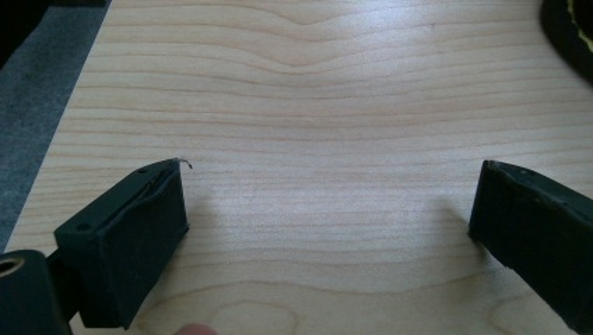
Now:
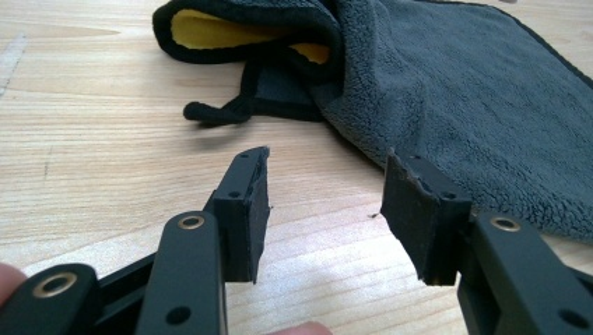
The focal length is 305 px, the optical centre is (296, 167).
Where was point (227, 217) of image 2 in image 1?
on the gripper
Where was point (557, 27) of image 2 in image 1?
out of view
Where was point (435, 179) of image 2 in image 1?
on the gripper
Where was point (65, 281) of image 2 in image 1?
on the gripper
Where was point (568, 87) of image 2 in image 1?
out of view
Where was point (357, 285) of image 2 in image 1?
out of view
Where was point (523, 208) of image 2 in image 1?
out of view
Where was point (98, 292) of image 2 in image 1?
on the gripper
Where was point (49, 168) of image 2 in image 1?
out of view
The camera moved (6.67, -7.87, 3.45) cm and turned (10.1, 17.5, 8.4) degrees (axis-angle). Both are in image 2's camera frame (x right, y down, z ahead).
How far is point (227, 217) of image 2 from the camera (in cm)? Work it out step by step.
Match in image 1: it moves with the camera, so can't triangulate
Depth ~ 7.5 cm
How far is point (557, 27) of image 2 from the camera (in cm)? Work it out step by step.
Match in image 1: out of view, so can't triangulate
Depth ~ 35.6 cm
